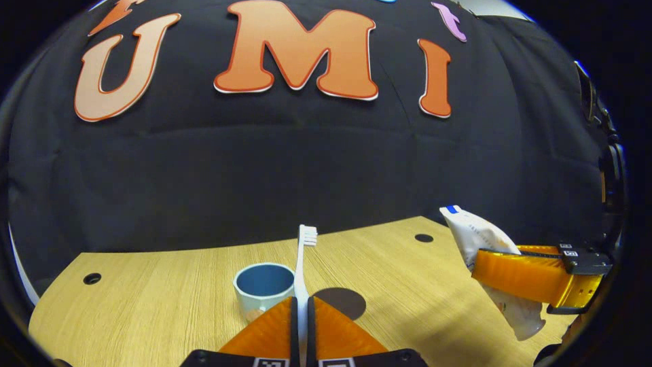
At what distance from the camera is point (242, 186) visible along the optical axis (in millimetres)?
379

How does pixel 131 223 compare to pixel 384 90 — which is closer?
pixel 131 223

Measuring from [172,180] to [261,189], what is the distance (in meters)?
0.17

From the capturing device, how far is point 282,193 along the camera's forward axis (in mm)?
414

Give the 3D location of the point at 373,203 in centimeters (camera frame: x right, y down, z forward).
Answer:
(11.6, 5.3, 51.2)

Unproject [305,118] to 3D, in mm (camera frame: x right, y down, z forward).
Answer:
(-35, -138, 389)

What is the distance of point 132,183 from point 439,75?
0.78 m

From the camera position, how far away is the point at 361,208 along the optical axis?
500 millimetres

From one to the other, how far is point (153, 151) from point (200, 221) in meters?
0.18

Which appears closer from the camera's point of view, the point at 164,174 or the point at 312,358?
the point at 312,358

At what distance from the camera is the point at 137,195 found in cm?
29.3

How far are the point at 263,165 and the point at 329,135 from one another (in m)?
0.14

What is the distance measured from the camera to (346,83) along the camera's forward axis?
0.39 m

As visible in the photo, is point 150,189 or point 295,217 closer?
point 150,189

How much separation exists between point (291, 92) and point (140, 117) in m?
0.28

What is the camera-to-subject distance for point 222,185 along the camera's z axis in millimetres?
363

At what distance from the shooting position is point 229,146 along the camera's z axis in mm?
350

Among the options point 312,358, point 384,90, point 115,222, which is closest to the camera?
point 312,358

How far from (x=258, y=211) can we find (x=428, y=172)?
0.45m

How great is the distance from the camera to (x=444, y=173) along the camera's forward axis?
0.56 m

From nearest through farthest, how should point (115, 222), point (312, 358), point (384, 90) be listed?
point (312, 358), point (115, 222), point (384, 90)

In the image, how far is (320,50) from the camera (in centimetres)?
34.9

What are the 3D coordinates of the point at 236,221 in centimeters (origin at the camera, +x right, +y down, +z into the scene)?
(-17.5, 8.4, 39.1)
